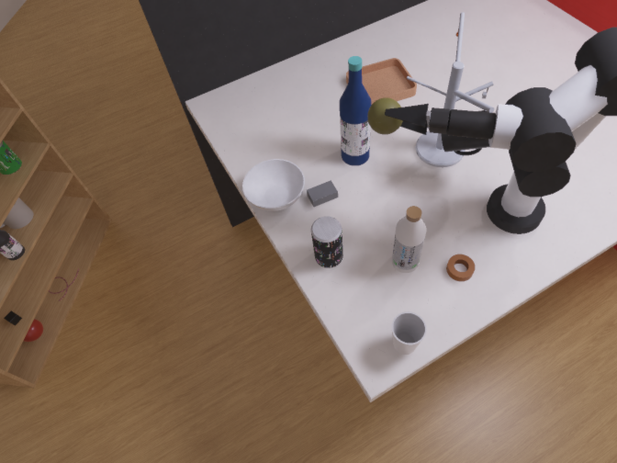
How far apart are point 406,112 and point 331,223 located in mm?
289

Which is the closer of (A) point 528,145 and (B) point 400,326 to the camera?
(A) point 528,145

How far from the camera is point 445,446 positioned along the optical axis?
146.2cm

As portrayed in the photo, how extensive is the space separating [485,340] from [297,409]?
2.307ft

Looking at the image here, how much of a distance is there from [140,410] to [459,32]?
1.514m

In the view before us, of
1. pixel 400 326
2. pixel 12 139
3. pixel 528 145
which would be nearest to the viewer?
pixel 528 145

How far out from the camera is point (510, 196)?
40.35 inches

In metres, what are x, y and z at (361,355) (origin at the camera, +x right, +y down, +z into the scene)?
(0.109, 0.256, 0.952)

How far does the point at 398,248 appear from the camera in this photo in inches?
38.49

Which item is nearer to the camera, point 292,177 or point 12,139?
point 292,177

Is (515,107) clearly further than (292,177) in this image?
No

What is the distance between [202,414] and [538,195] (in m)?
1.259

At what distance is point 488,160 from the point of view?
3.931 ft

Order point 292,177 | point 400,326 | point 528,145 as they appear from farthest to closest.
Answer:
1. point 292,177
2. point 400,326
3. point 528,145

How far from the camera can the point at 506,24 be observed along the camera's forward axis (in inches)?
58.90

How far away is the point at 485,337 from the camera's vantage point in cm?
163.7

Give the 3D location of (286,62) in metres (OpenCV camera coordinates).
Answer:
(-0.067, -0.539, 1.482)

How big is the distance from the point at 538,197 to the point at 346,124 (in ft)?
1.526

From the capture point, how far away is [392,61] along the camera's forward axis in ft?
4.626

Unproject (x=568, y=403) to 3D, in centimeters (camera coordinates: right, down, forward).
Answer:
(85.5, 56.5, 149.4)

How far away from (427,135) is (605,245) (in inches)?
19.92

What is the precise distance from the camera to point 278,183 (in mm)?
1210

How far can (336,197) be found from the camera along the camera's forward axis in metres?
1.170
